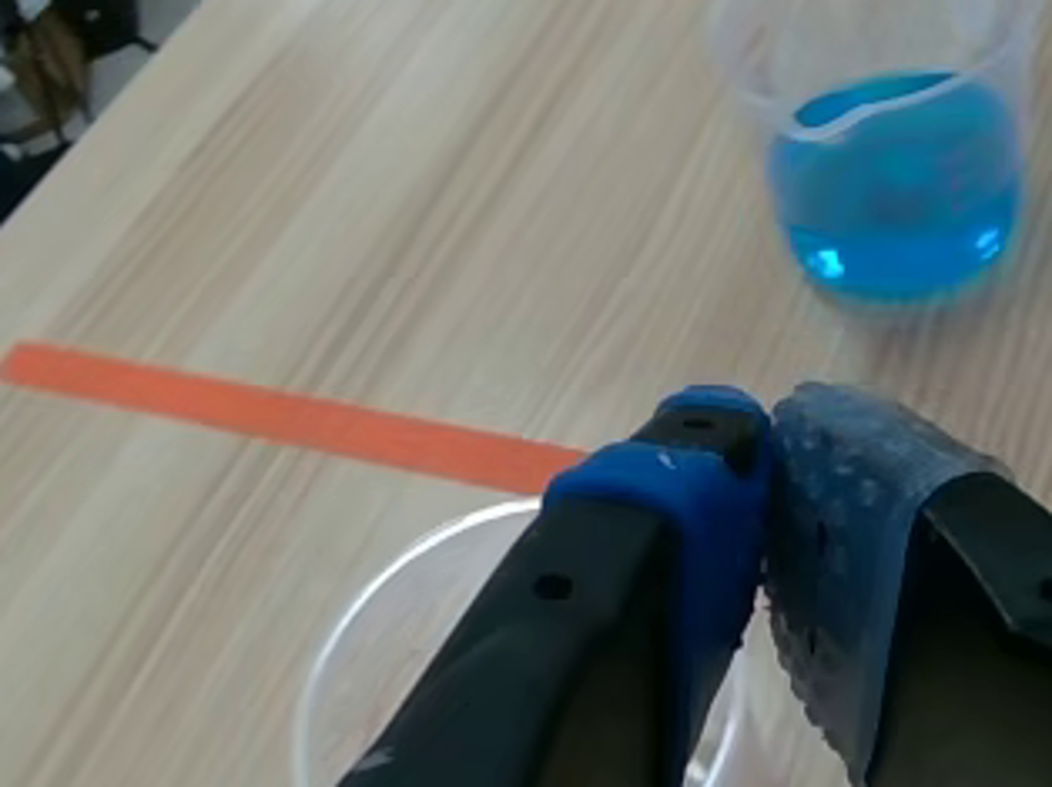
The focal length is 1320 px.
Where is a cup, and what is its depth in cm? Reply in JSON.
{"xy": [872, 45], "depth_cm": 41.7}
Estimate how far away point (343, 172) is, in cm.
53.3
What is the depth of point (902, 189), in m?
0.362
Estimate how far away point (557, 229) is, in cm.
47.6
